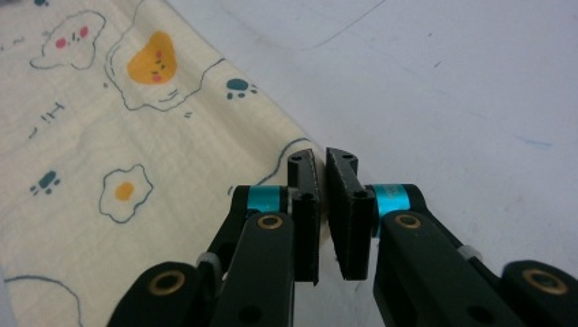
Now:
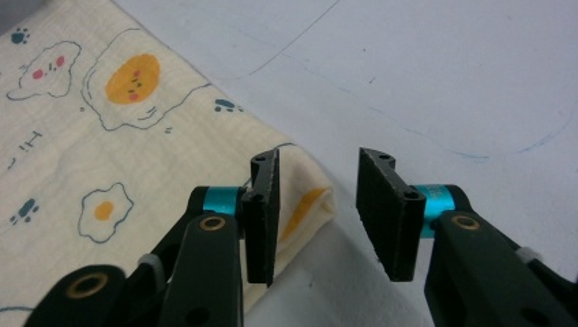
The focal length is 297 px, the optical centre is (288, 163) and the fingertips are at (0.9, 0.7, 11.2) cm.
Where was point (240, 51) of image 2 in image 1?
[303, 24]
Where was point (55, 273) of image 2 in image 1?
[74, 247]
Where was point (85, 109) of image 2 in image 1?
[108, 86]
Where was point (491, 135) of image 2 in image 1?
[553, 125]
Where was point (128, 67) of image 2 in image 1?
[151, 47]
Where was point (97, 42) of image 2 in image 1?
[122, 17]
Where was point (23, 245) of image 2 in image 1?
[44, 217]
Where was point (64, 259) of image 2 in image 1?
[84, 235]
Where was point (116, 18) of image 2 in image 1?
out of view
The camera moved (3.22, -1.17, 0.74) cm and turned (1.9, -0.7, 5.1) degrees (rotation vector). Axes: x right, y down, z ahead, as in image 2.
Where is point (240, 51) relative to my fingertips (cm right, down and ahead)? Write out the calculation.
In image 1: (303, 24)
Lens distortion: small
Without the rotation = (303, 24) rotated by (-1.9, 0.7, -5.1) degrees = (295, 35)
Shift in x = 295 − 240 = 55 px
Pixels from centre = 295 − 288 = 7 px
Depth = (focal length × move right − pixels from centre × move ahead) / shift = (297 × 3.22 − 7 × 0.74) / 55 = (956.34 − 5.18) / 55 = 951.16 / 55 = 17.3 cm
Right of the camera = (x − centre x) × depth / focal length = (240 − 288) × 17.3 / 297 = -2.8 cm
Down from the camera = (y − centre y) × depth / focal length = (51 − 163) × 17.3 / 297 = -6.5 cm
Offset = (right, down, depth) − fingertips = (-2.8, -6.5, 17.3) − (0.9, 0.7, 11.2) = (-3.7, -7.2, 6.1) cm
Between the fingers? no
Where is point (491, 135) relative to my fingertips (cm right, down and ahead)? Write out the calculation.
In image 1: (553, 125)
Lens distortion: small
Without the rotation = (553, 125) rotated by (-1.9, 0.7, -5.1) degrees = (554, 111)
Shift in x = 554 − 491 = 63 px
Pixels from centre = 554 − 288 = 266 px
Depth = (focal length × move right − pixels from centre × move ahead) / shift = (297 × 3.22 − 266 × 0.74) / 63 = (956.34 − 196.84) / 63 = 759.5 / 63 = 12.1 cm
Right of the camera = (x − centre x) × depth / focal length = (491 − 288) × 12.1 / 297 = 8.3 cm
Down from the camera = (y − centre y) × depth / focal length = (135 − 163) × 12.1 / 297 = -1.1 cm
Offset = (right, down, depth) − fingertips = (8.3, -1.1, 12.1) − (0.9, 0.7, 11.2) = (7.4, -1.8, 0.9) cm
Between the fingers? no
